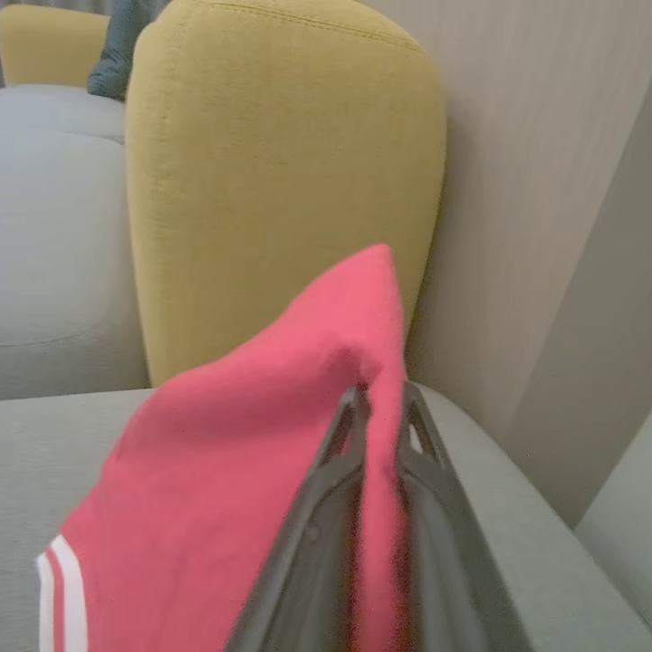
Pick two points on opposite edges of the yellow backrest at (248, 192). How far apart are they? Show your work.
True size ≈ 29.5 cm
Edge pixels: (129, 192), (439, 192)
Size in pixels = 439 − 129 = 310 px
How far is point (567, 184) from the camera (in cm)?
35.4
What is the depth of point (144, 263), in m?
0.43
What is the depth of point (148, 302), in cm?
46.5
